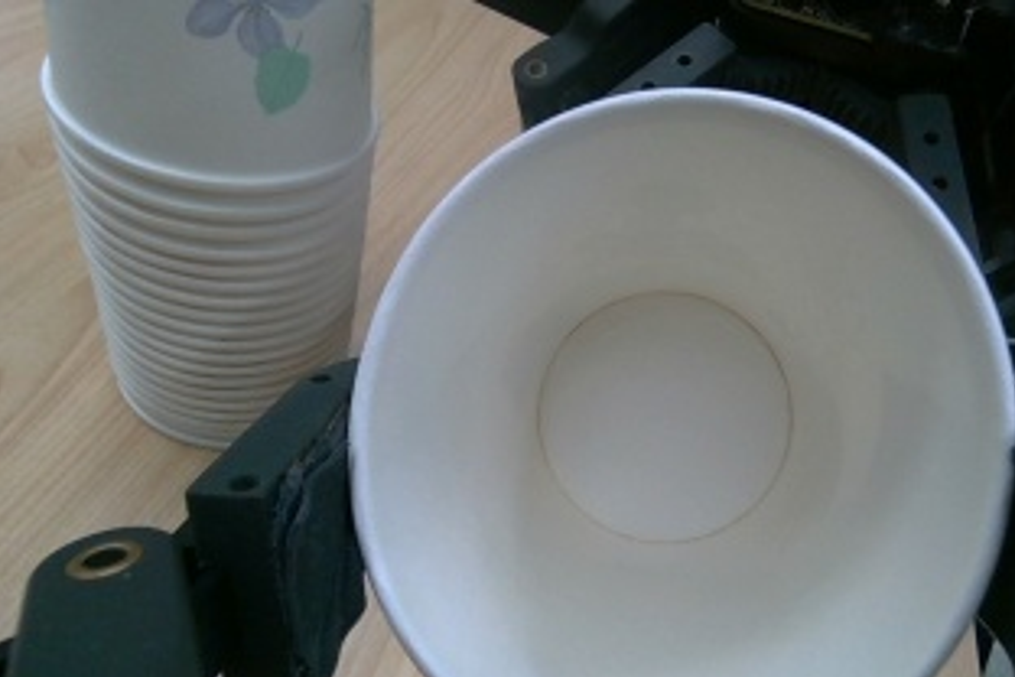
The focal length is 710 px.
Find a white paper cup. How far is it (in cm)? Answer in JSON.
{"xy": [684, 395], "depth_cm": 12.8}
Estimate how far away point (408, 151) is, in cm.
34.8
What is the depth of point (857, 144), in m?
0.075
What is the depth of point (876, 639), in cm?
8.2
